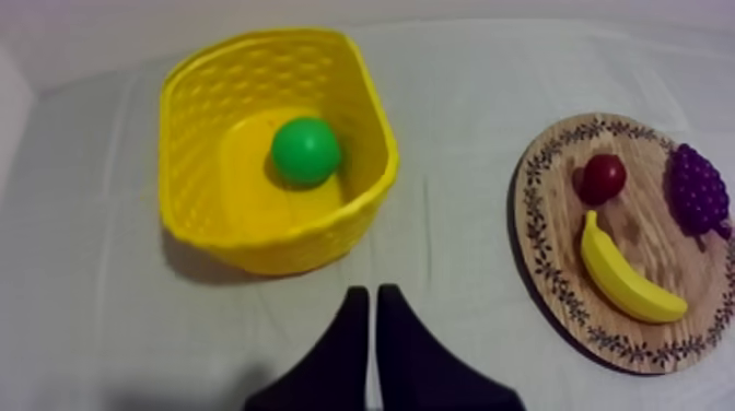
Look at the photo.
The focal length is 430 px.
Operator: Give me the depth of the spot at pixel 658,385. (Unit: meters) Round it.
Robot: About 0.33 m from the camera.
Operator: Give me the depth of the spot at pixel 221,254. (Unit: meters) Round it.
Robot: About 0.30 m from the camera.
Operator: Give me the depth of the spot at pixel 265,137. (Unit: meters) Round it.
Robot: About 0.46 m from the camera.
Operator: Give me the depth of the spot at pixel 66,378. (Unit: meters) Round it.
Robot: About 0.33 m from the camera.
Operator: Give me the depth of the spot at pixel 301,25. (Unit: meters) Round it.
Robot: About 0.56 m from the camera.
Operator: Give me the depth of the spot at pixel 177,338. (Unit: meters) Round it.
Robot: About 0.36 m from the camera.
